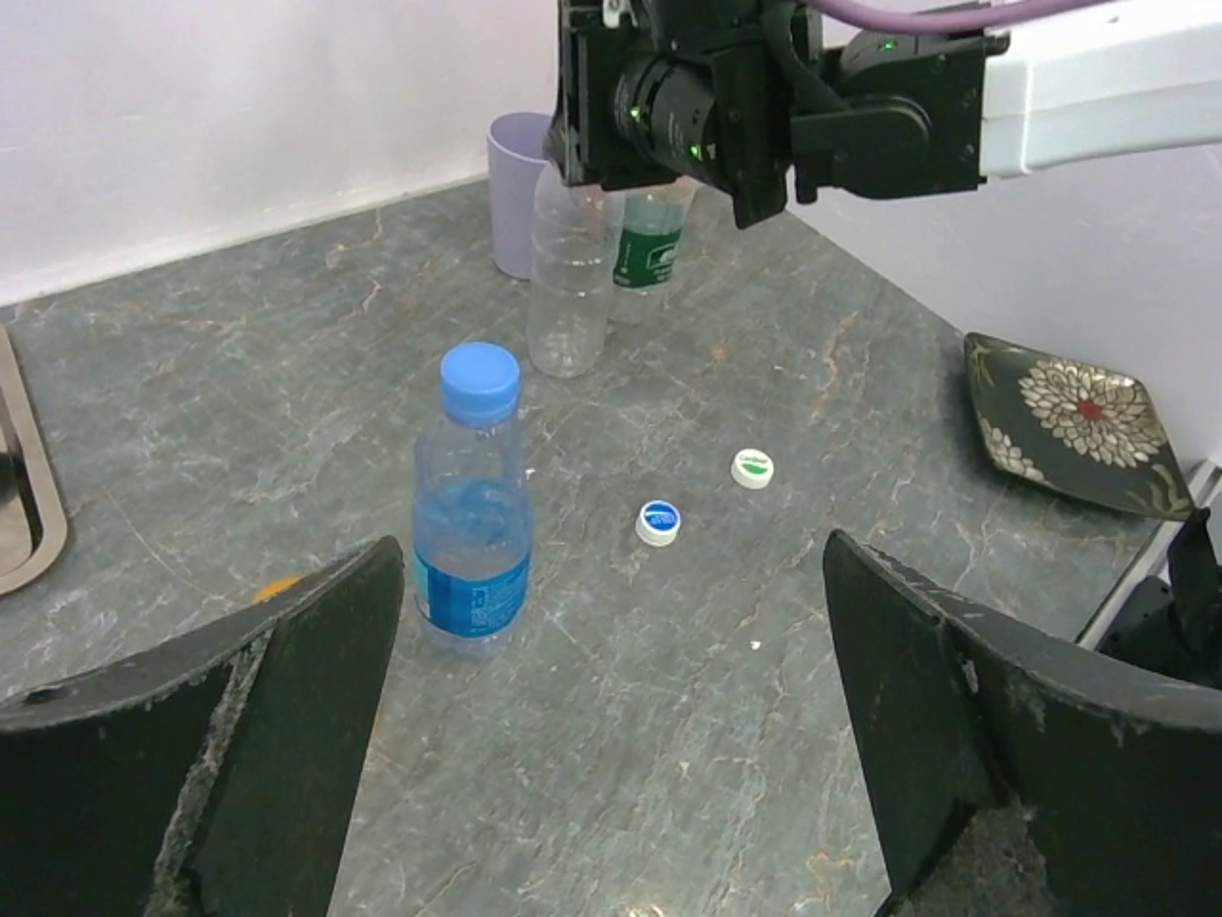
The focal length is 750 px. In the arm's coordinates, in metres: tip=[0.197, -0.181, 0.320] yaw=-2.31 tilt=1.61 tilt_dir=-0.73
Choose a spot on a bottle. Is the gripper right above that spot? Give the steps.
Bottle: at (472, 516)
Where the gripper would land: (512, 902)
Gap right in the picture ≈ -0.041 m
Gap up in the picture ≈ 0.124 m
Picture right, in the arm's axes = (cos(yaw), sin(yaw)) = (cos(-2.31), sin(-2.31)) = (-0.674, -0.739)
Picture up, in the arm's axes = (-sin(yaw), cos(yaw)) = (0.739, -0.674)
Move = gap right × picture right + gap up × picture up = -0.041 × (-0.674, -0.739) + 0.124 × (0.739, -0.674) = (0.119, -0.053) m
Goal = tip + move = (0.197, -0.181) + (0.119, -0.053) = (0.316, -0.234) m
Distance to move = √(0.119² + (-0.053)²) = 0.130 m
Lined up (within 0.02 m)? 0.130 ≥ 0.02, so no
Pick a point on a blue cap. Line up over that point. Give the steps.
Blue cap: at (482, 373)
Where the gripper would land: (512, 902)
Gap right in the picture ≈ -0.041 m
Gap up in the picture ≈ 0.143 m
Picture right, in the arm's axes = (cos(yaw), sin(yaw)) = (cos(-2.31), sin(-2.31)) = (-0.674, -0.739)
Picture up, in the arm's axes = (-sin(yaw), cos(yaw)) = (0.739, -0.674)
Move = gap right × picture right + gap up × picture up = -0.041 × (-0.674, -0.739) + 0.143 × (0.739, -0.674) = (0.133, -0.066) m
Goal = tip + move = (0.197, -0.181) + (0.133, -0.066) = (0.330, -0.247) m
Distance to move = √(0.133² + (-0.066)²) = 0.148 m
Lined up before the move (within 0.02 m)? 0.148 ≥ 0.02, so no
